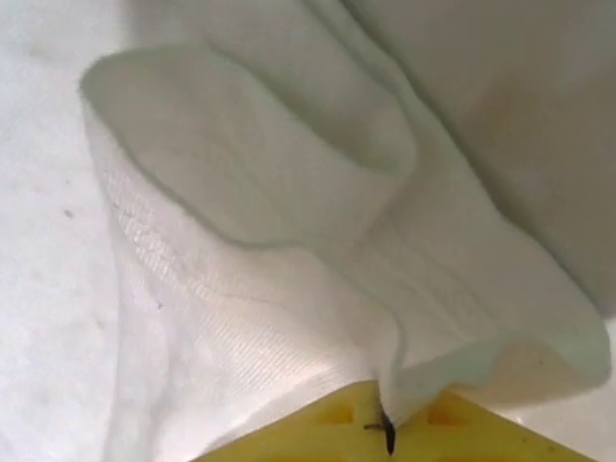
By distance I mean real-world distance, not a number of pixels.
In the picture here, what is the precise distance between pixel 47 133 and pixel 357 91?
0.068m

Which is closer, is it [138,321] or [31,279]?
[138,321]

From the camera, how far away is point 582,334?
8.8cm

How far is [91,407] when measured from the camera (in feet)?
0.643

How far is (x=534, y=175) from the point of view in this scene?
0.079 m

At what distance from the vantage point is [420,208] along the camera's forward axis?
0.283ft

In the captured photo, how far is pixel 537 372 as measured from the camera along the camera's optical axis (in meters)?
0.094

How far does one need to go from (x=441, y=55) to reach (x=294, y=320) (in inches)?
2.07

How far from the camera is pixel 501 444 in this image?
0.236ft

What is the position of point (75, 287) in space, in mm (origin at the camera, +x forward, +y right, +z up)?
(155, -53, -13)

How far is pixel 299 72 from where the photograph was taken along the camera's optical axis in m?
0.085

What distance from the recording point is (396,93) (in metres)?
0.080

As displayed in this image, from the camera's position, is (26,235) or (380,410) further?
(26,235)

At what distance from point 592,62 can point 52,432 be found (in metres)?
0.213

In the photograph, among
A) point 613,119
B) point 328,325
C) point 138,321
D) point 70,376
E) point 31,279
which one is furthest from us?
point 70,376

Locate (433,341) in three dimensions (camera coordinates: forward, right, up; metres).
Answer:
(0.095, 0.019, -0.016)

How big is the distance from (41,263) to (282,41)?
0.323 ft

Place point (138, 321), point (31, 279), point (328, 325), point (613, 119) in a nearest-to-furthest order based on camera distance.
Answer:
1. point (613, 119)
2. point (328, 325)
3. point (138, 321)
4. point (31, 279)

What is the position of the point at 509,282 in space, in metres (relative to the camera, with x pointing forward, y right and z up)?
(0.088, 0.028, -0.007)

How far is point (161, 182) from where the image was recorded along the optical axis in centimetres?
10.4

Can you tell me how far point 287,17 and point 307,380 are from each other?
6.5cm
